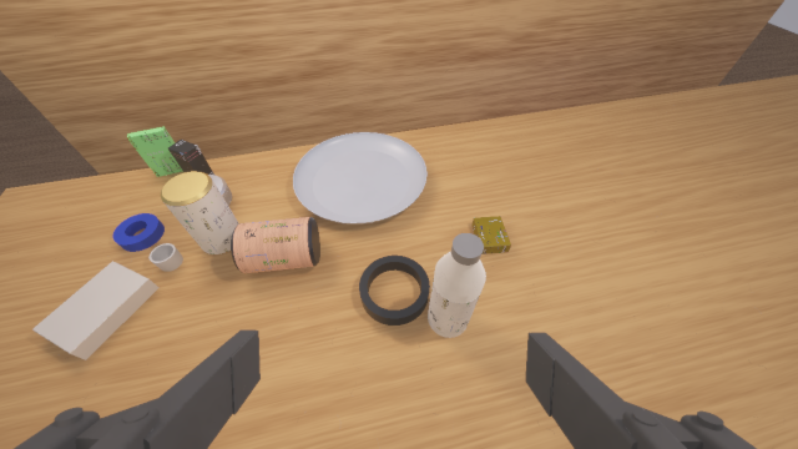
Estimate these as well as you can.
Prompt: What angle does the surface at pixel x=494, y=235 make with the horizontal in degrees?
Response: 0

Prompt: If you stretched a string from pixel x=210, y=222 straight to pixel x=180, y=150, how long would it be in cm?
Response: 19.7

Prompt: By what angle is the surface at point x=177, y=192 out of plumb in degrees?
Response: 90

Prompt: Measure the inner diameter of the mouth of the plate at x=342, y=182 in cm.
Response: 24.2

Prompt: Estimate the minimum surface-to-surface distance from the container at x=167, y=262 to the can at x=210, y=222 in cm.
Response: 2.8

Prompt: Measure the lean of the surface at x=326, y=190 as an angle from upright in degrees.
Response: 90

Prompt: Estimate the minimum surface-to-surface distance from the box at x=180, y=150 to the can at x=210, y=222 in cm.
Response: 11.5

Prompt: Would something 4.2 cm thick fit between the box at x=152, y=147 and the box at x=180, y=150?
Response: No

